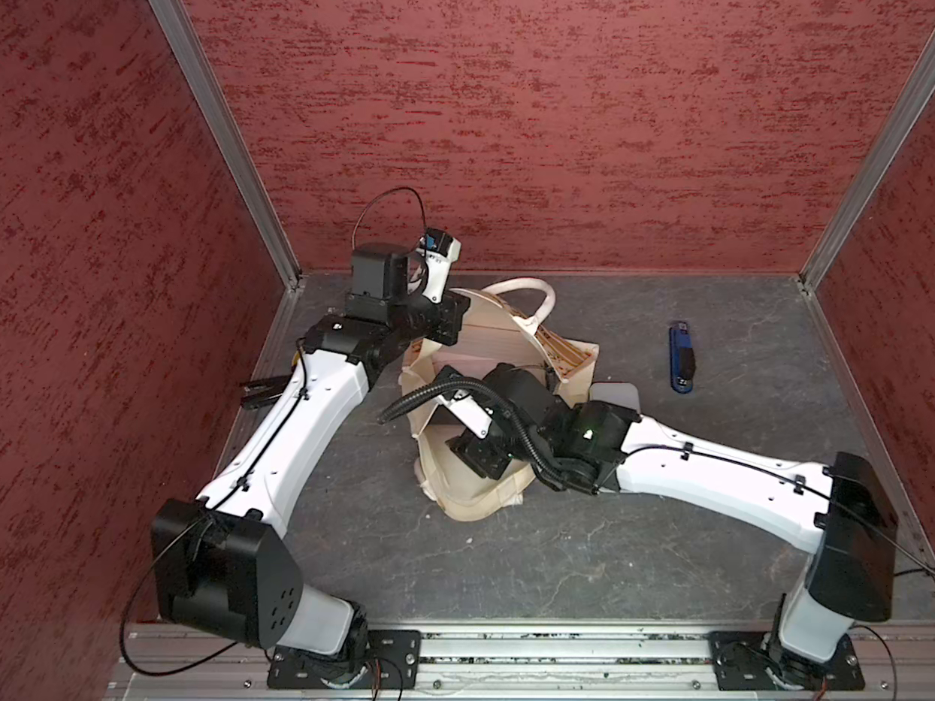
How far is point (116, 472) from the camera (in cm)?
74.5
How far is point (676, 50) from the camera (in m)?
0.875
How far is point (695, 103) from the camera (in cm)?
94.1
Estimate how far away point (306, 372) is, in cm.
53.4
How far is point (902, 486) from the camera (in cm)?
97.6
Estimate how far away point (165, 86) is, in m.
0.844
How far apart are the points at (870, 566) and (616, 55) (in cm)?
78.2
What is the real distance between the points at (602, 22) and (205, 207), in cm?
73.1
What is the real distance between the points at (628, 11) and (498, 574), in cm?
88.0
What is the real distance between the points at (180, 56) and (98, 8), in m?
0.149
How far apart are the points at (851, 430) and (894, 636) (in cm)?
33.7
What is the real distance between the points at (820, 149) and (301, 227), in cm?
105.2
